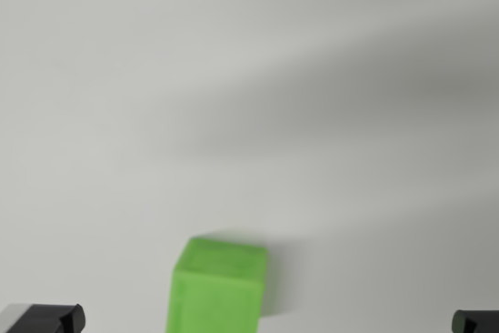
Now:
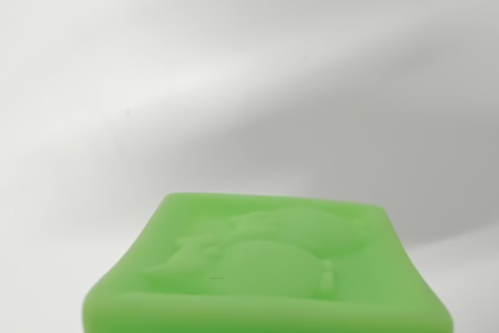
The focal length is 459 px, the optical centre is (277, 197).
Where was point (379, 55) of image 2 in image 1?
[289, 197]
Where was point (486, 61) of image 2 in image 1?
[346, 206]
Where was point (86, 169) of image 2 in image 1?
[118, 241]
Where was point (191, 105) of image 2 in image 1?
[182, 212]
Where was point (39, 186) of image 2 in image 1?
[89, 248]
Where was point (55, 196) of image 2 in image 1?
[97, 255]
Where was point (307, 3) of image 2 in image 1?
[251, 167]
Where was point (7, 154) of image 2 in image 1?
[73, 229]
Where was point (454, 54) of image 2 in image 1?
[329, 201]
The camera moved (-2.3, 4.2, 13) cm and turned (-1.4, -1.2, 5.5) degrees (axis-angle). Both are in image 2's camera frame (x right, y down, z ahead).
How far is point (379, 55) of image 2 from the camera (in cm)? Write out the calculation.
Match in image 1: (289, 197)
Lens distortion: small
Without the rotation = (289, 197) rotated by (1.4, 1.2, -5.5) degrees = (298, 184)
Shift in y = 184 - 55 = 129 px
Pixels from centre = 184 - 197 = -13 px
Depth = (focal length * move down - pixels from centre * move ahead) / shift = (459 * 4.2 - (-13) * 13) / 129 = (1927.8 - (-169)) / 129 = 2096.8 / 129 = 16.3 cm
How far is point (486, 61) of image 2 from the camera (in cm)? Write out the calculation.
Match in image 1: (346, 206)
Lens distortion: small
Without the rotation = (346, 206) rotated by (1.4, 1.2, -5.5) degrees = (356, 188)
Shift in x = 356 - 486 = -130 px
Pixels from centre = 356 - 277 = 79 px
Depth = (focal length * move right - pixels from centre * move ahead) / shift = (459 * (-2.3) - 79 * 13) / (-130) = (-1055.7 - 1027) / (-130) = -2082.7 / (-130) = 16.0 cm
